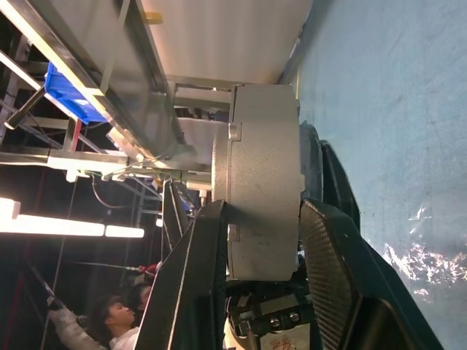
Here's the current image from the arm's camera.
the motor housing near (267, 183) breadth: 33 mm
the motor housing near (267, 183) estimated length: 76 mm
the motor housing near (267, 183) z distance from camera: 100 mm
